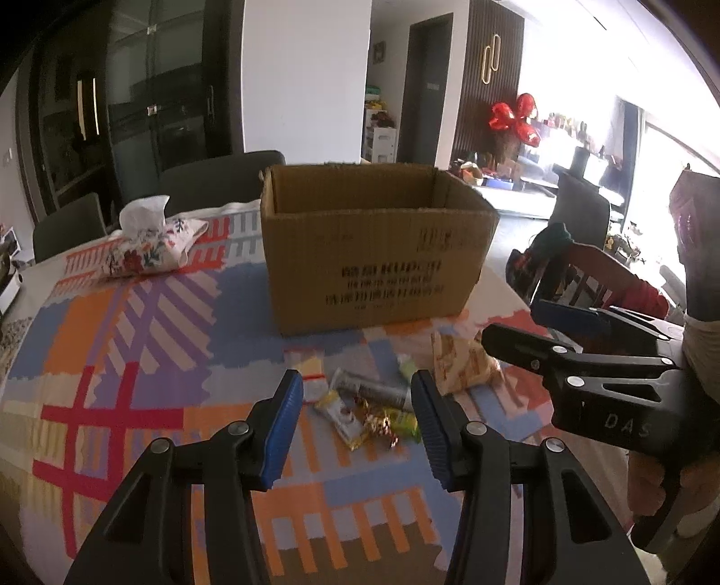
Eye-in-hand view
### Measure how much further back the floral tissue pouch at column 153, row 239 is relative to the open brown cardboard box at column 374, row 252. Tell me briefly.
Roughly 10.9 cm.

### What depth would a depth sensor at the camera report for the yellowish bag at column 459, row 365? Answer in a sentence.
It's 25.6 cm away.

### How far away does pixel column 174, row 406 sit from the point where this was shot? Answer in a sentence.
Pixel column 174, row 406 sits about 22.4 cm away.

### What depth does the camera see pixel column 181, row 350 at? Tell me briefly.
Depth: 27.6 cm.

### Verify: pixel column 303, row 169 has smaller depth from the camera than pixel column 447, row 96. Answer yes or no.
yes

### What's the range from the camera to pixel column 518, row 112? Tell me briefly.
179.0 cm from the camera.

